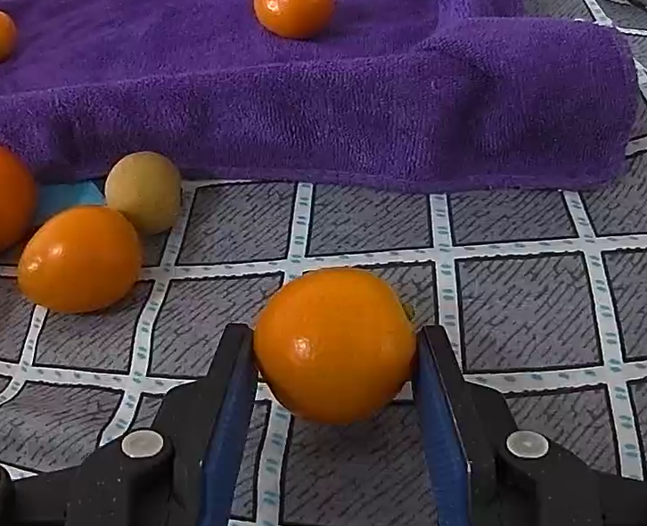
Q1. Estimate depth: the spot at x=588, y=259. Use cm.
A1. 14.2 centimeters

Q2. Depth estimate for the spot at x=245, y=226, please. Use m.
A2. 0.175 meters

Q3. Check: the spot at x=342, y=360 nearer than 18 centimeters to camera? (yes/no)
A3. yes

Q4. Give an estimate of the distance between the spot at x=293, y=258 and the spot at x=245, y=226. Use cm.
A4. 2.3 centimeters

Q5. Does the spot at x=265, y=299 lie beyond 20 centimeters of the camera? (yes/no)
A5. no

